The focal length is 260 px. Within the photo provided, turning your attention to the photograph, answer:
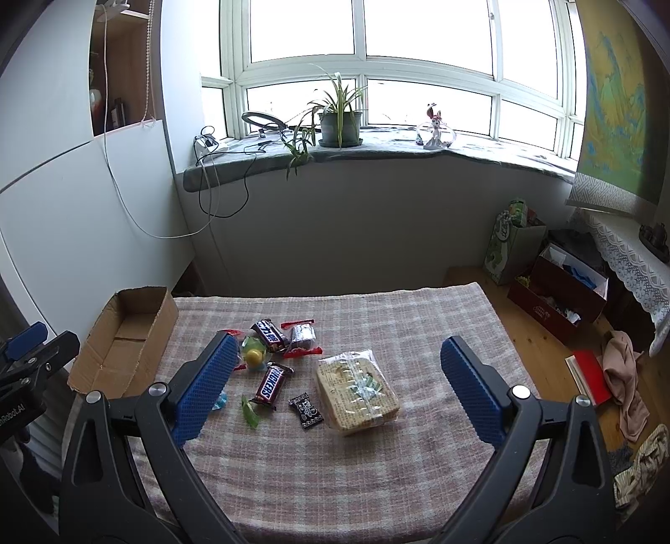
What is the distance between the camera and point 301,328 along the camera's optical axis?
384 mm

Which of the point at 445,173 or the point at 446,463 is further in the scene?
the point at 445,173

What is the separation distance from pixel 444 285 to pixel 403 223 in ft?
1.101

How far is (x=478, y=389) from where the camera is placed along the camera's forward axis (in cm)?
7.2

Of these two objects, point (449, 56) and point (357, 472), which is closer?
point (357, 472)

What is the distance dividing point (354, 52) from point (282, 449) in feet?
5.322

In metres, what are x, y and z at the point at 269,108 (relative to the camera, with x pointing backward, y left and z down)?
(-1.264, 0.393, -0.904)

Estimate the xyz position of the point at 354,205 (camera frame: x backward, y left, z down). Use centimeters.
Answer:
(-78.1, -5.3, -18.1)

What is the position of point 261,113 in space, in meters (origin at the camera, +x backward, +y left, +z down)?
(-1.085, 0.376, -0.748)

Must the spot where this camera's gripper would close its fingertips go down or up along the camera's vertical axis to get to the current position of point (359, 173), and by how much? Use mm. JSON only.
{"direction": "up", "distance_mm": 303}

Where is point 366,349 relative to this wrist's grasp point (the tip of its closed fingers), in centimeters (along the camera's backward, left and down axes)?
(-25.5, -4.5, 9.5)

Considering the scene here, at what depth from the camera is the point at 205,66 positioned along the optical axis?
0.860m

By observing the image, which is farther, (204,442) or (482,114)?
(482,114)

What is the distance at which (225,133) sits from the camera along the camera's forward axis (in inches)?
48.48

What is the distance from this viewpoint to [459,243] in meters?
0.868

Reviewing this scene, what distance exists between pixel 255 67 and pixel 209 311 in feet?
4.429

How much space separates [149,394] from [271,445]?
268mm

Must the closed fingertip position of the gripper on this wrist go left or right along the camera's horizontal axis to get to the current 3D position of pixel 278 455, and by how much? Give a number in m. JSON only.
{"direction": "left", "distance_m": 0.072}

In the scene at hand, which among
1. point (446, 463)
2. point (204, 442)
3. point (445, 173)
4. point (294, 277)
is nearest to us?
point (446, 463)

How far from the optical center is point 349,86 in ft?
3.981

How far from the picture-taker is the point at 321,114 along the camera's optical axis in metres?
0.672

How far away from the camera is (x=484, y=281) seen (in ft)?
2.826

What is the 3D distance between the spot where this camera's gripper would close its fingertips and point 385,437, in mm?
230

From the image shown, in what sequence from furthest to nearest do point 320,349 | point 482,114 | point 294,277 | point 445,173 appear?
1. point 482,114
2. point 294,277
3. point 445,173
4. point 320,349

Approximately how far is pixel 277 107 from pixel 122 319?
1.338 meters

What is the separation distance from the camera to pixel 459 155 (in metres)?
0.692

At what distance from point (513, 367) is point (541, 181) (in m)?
0.797
